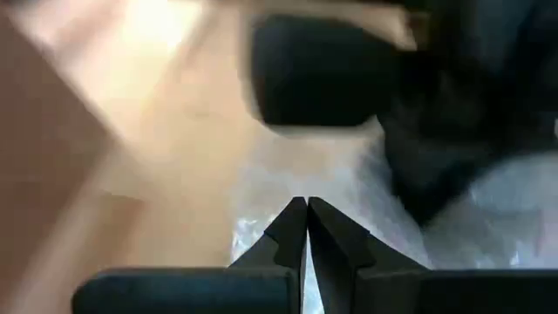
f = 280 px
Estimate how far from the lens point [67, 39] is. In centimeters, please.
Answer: 39.3 centimeters
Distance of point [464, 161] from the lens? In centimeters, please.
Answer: 13.0 centimeters
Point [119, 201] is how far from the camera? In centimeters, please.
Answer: 26.3 centimeters
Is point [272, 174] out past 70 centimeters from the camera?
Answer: Nope
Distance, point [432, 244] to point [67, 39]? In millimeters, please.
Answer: 517 millimeters
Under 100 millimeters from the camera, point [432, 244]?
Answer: Nope
